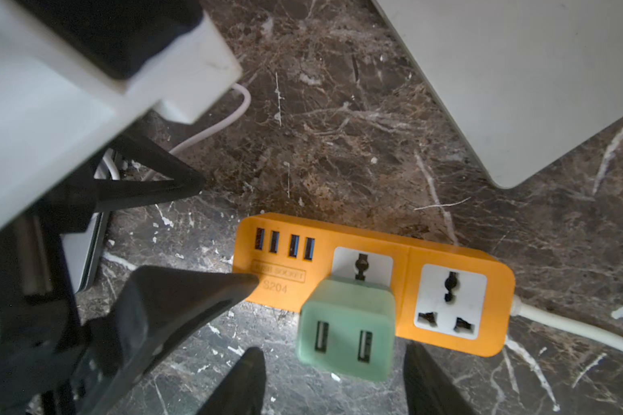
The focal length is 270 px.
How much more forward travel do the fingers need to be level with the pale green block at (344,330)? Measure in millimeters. Around 16 millimeters forward.
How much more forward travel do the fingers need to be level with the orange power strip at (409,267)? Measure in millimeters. Around 58 millimeters forward.
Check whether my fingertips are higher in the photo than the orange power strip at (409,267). No.
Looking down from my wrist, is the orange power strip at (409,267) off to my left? No.
